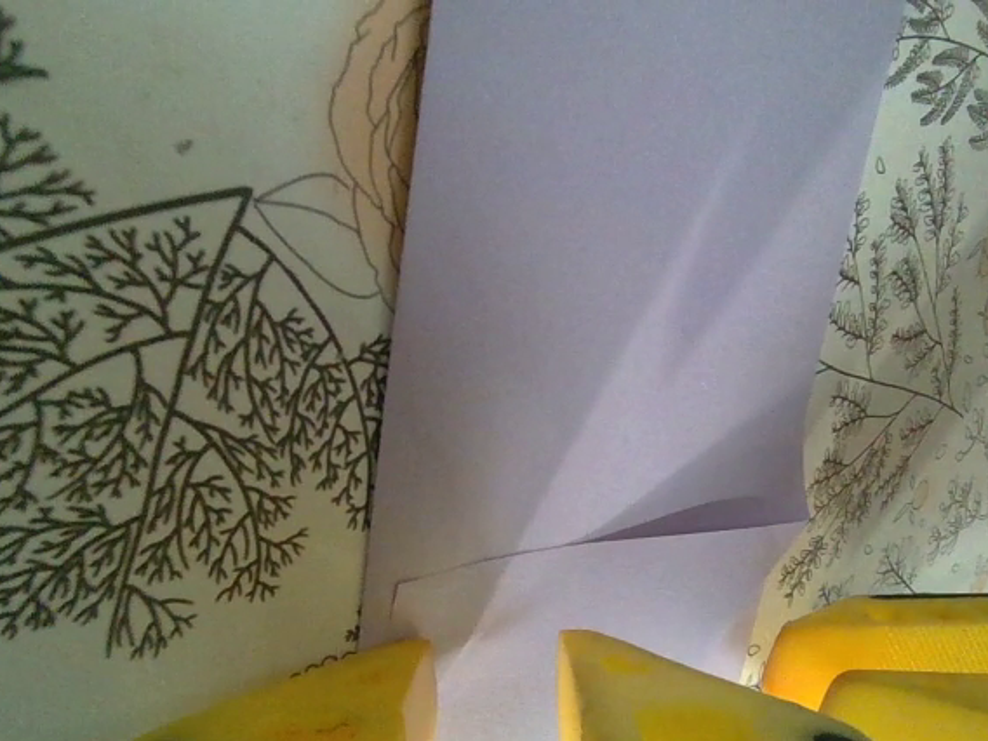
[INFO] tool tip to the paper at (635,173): 7.1 cm
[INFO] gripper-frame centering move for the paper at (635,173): 1.9 cm right, 6.2 cm up
